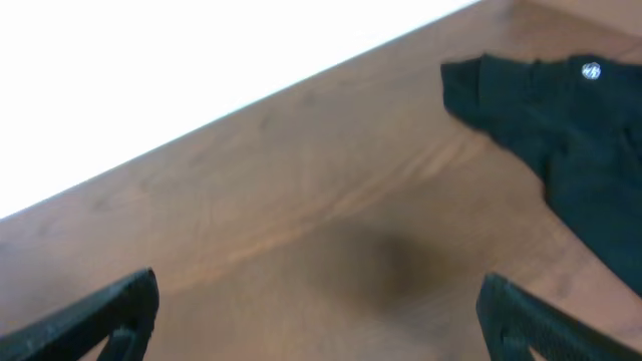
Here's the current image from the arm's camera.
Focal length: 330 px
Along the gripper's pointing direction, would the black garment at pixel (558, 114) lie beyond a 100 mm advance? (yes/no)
Yes.
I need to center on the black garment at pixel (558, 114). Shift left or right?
Right.
